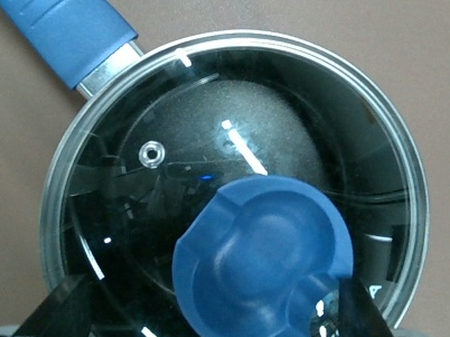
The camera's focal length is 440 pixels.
### To make the lid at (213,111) bump the handle by a sideways shove, should the shove go rightward or leftward, as the camera sees it?
A. rightward B. leftward
B.

### If someone looked at this image through the back of the sheet, on which side of the handle would they see the lid, right or left?
A. right B. left
B.

### Discarding the one that sits lower in the picture, which of the lid or the handle is kept?
A. the lid B. the handle
B.

### If the gripper always grabs whichever remaining object is closest to the camera, would it grab the handle later than the lid?
A. no B. yes
A.

